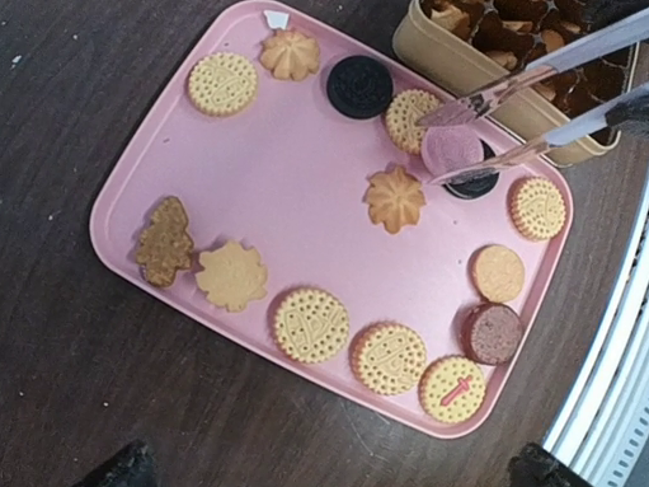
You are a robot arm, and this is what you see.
How far away does pixel 299,253 sit from the point where this was shot? Report lengths in centimetres. Leave out the unit.
=> 27.6
How far is it from pixel 550,221 over to pixel 299,253? Report lengths in centimetres. Leave out the unit.
=> 18.9
What's the depth of pixel 174,84 in this frame? Report lengths in centimetres. Leave out the unit.
=> 26.7
What distance is there between pixel 222,121 and pixel 639,368? Report lengths in centimetres. Leave out the unit.
=> 40.8
Tell me the distance from the camera to pixel 639,368. Report lengths in centimetres. Leave out the unit.
=> 30.7
Check whether the distance from the camera to pixel 410,45 is below 10 centimetres. (yes/no)
=> No.
Range to pixel 550,221? Report lengths in centimetres. Leave out the unit.
=> 29.2
What's the distance from my viewpoint to pixel 301,462? Report lengths in centimetres. Leave out the unit.
=> 26.8
